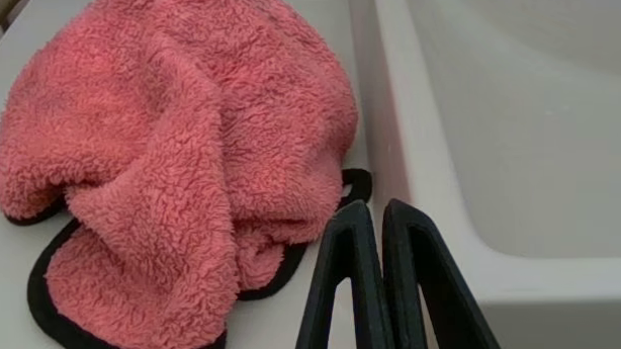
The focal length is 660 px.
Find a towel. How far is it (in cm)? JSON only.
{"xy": [176, 134], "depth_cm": 21.0}
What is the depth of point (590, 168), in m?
0.396
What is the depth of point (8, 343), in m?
0.227
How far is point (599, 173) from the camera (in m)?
0.393
